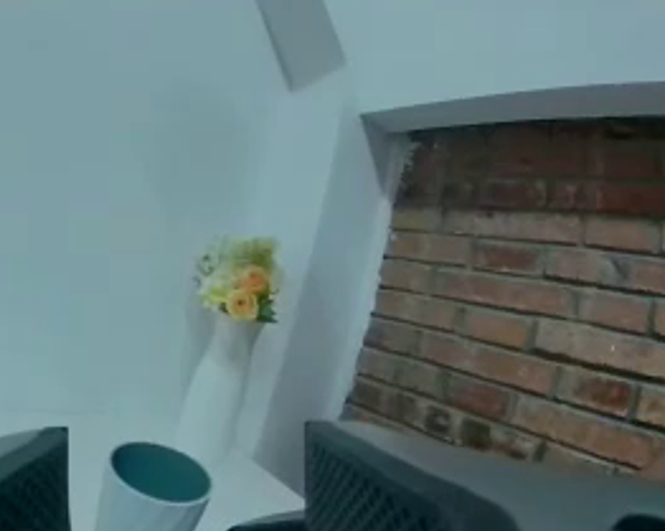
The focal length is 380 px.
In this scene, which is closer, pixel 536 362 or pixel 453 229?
pixel 536 362

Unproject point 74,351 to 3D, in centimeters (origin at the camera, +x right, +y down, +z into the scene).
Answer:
(-37.9, 14.0, 48.3)

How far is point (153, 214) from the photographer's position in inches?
22.27

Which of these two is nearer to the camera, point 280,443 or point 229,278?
point 229,278

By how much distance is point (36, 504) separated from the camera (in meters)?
0.056

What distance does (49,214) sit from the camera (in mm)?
429

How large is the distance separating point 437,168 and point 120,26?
63.6cm

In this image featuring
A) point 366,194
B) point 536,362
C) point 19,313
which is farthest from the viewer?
point 366,194

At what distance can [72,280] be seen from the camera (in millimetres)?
469

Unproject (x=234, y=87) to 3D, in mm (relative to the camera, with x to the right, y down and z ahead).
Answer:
(-167, -336, 663)

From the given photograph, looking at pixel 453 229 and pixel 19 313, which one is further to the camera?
pixel 453 229

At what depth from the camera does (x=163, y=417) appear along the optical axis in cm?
62.0

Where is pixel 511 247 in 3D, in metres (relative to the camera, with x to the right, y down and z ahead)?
(0.307, -0.028, 0.679)

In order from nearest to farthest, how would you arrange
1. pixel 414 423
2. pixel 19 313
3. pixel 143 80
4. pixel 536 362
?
pixel 19 313 → pixel 143 80 → pixel 536 362 → pixel 414 423

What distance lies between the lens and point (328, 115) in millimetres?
698

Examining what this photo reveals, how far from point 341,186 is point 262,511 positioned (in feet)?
1.754

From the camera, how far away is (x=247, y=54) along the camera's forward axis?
0.678 meters

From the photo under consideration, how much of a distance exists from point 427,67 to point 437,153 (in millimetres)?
181

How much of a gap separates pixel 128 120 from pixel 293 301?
402mm

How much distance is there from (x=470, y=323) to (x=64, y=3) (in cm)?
82.7

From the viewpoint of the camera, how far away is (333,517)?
0.086 meters

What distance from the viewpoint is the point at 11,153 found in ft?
1.224

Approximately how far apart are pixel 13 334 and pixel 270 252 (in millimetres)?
394
